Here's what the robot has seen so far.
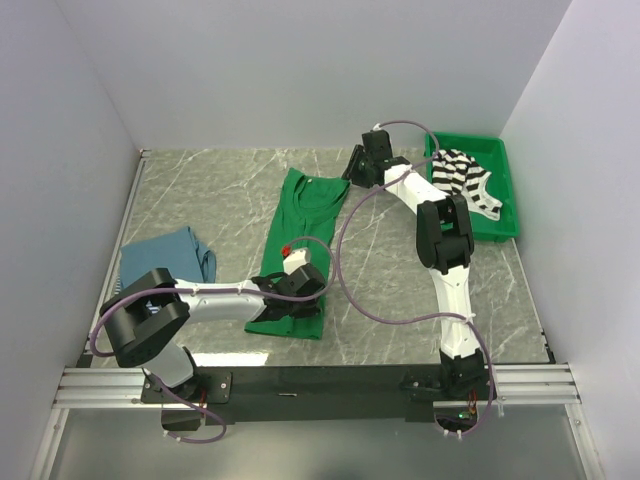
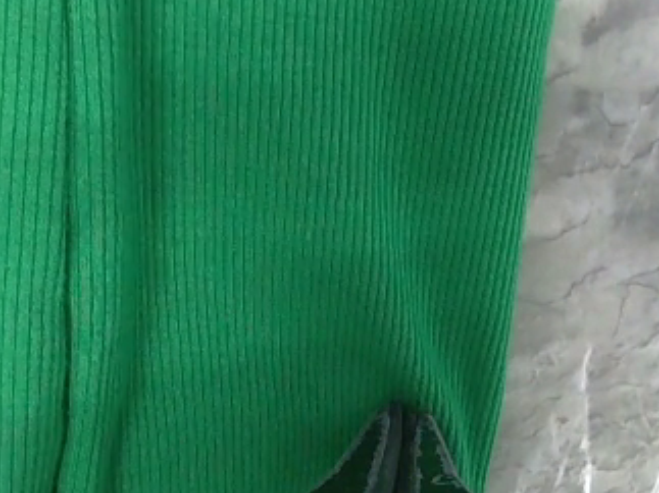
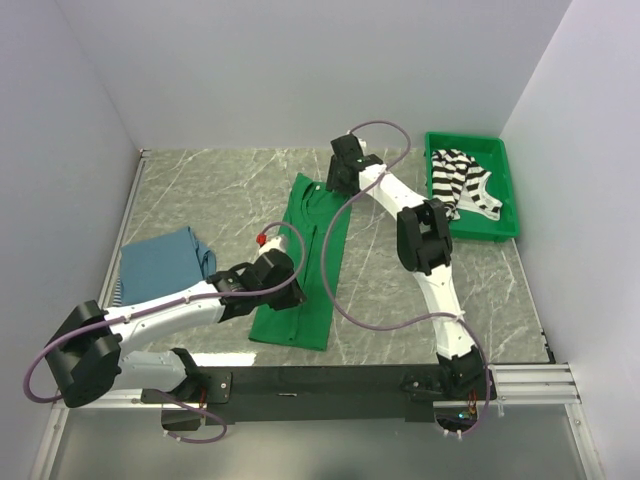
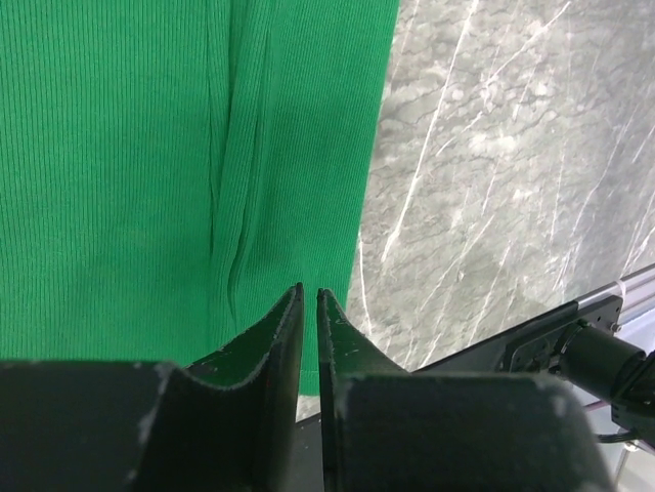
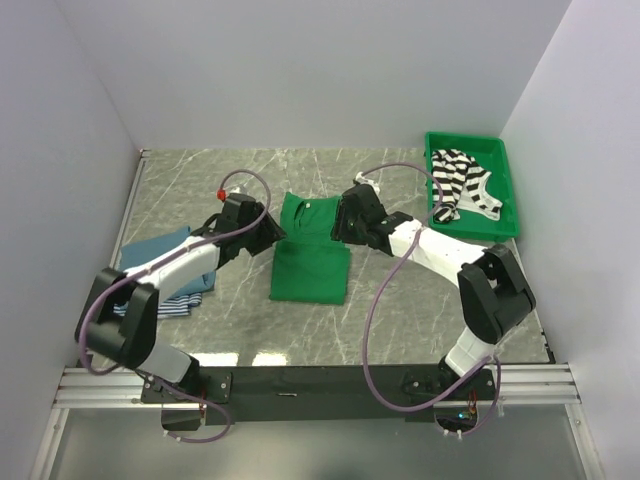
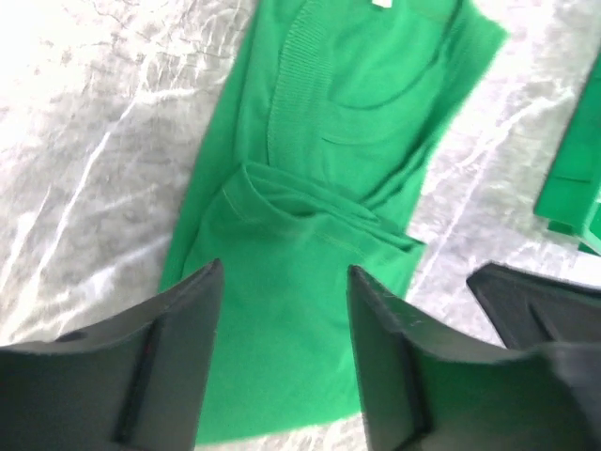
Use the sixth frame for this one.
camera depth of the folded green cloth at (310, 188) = 9.0 inches.
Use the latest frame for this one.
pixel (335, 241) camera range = 9.5 inches.
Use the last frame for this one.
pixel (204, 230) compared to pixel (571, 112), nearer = Pixel (204, 230).
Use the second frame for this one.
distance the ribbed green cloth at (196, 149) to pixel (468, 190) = 1.8 inches.
